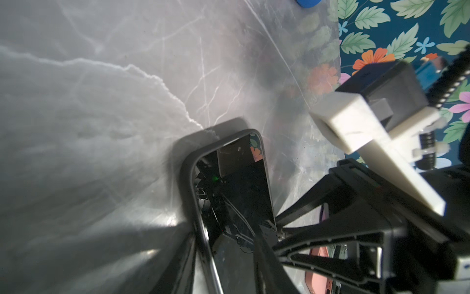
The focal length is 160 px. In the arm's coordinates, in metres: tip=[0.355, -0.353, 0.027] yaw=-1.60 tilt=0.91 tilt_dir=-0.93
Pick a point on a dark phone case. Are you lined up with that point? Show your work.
Dark phone case: at (190, 200)
Spot straight below the gripper: (213, 238)
Gap right in the picture ~ -0.014 m
Gap up in the picture ~ 0.023 m
Picture right, in the arm's axes = (cos(yaw), sin(yaw)) = (cos(-1.60), sin(-1.60)) = (-0.029, -1.000)
Picture up, in the arm's axes = (-sin(yaw), cos(yaw)) = (1.000, -0.029)
Move = gap right * picture right + gap up * picture up = -0.014 * (-0.029, -1.000) + 0.023 * (1.000, -0.029) = (0.023, 0.013) m
New position = tip + move = (0.355, -0.353) + (0.023, 0.013) = (0.378, -0.340) m
Distance to move = sqrt(0.023**2 + 0.013**2) = 0.026 m
Lined up (within 0.02 m)? 0.026 >= 0.02, so no
